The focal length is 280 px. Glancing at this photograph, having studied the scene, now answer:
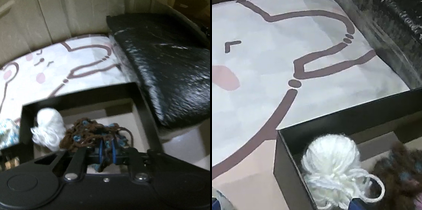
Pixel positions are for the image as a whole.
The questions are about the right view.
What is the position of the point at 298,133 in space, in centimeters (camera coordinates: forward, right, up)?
(21.0, -1.4, -2.2)

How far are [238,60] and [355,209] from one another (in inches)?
9.87

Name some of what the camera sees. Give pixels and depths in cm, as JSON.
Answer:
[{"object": "black open box", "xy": [359, 113], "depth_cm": 23.6}, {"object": "white yarn ball", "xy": [329, 161], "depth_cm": 20.4}]

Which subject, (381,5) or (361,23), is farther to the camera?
(361,23)

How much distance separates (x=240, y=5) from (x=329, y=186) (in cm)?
30.5

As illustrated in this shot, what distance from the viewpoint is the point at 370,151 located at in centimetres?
28.0

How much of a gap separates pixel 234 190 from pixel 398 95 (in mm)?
171

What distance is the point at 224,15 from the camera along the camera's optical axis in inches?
14.49

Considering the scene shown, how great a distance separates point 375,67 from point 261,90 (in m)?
0.153

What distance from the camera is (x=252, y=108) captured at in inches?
11.33

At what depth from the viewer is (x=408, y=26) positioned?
1.048ft

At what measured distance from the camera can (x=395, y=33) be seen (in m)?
0.339

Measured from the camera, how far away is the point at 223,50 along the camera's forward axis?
1.083ft

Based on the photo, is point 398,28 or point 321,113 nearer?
point 321,113

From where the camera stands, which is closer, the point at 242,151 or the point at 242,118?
the point at 242,151

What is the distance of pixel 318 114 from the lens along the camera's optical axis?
297 mm

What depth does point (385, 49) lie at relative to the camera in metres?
0.364

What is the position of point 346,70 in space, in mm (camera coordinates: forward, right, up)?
(346, 38, 43)
